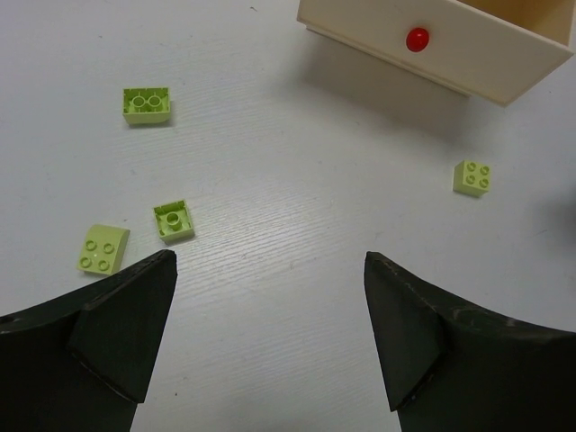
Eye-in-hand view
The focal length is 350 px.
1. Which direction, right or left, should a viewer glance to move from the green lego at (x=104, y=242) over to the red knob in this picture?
right
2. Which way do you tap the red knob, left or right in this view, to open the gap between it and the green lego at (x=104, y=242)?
right
